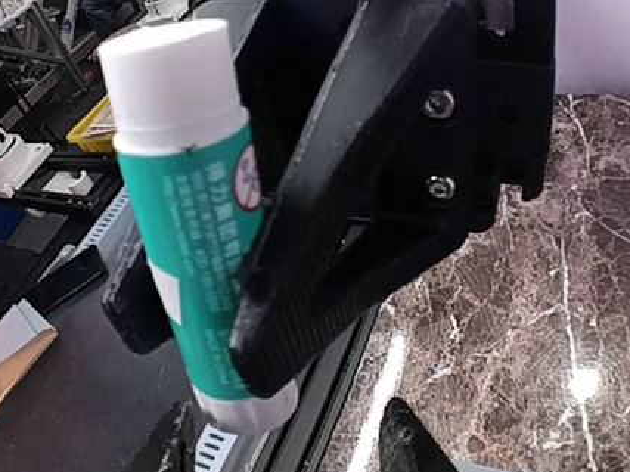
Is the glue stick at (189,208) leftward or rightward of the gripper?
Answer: left
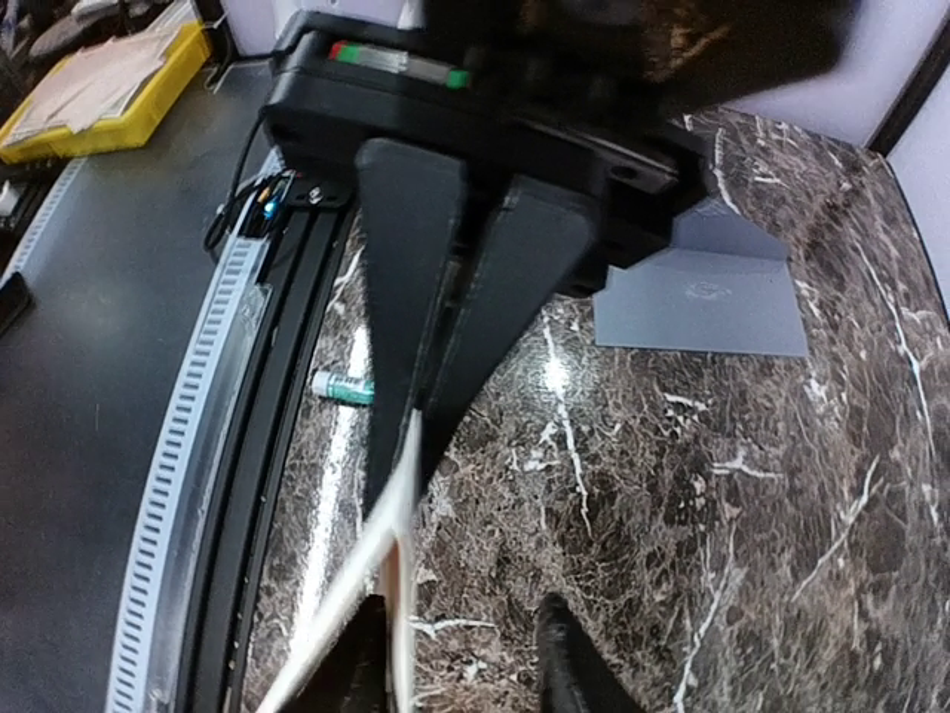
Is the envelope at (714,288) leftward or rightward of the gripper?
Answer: right
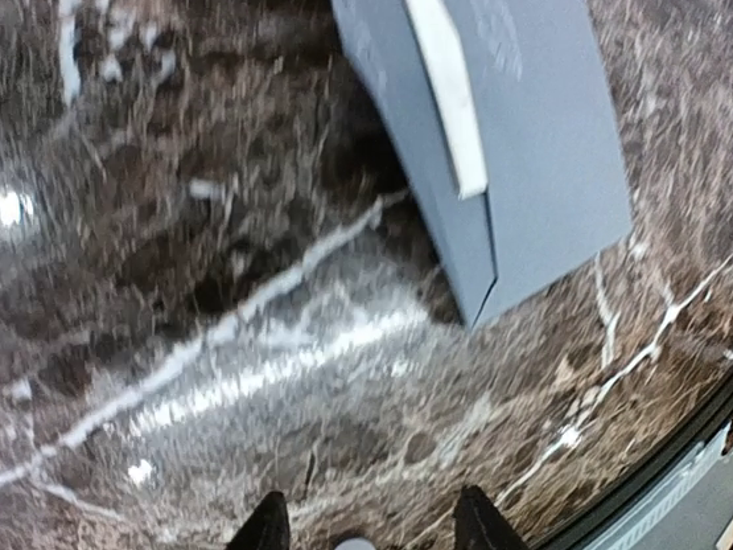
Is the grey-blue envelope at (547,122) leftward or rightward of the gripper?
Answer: right
